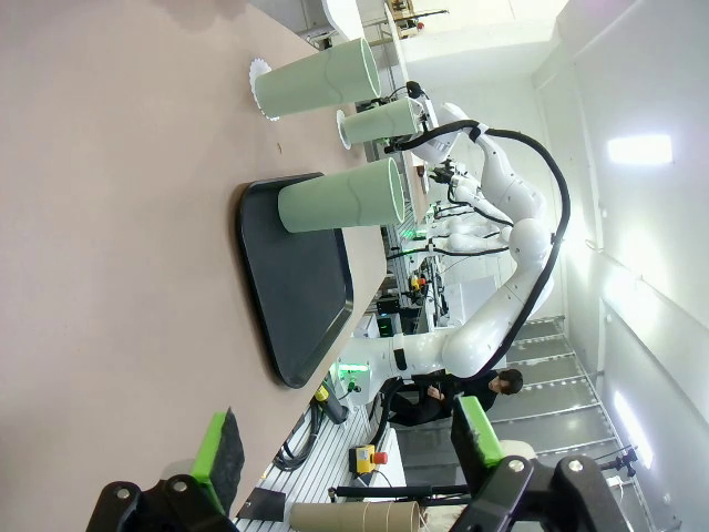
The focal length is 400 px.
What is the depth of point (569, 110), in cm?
366.8
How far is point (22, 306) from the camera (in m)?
0.180
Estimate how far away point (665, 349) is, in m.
2.394
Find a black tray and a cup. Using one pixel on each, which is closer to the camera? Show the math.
Black tray: pixel (299, 276), depth ≈ 56.9 cm
Cup: pixel (366, 194), depth ≈ 48.2 cm
Comparison: 48.2 < 56.9
Closer to the camera: cup
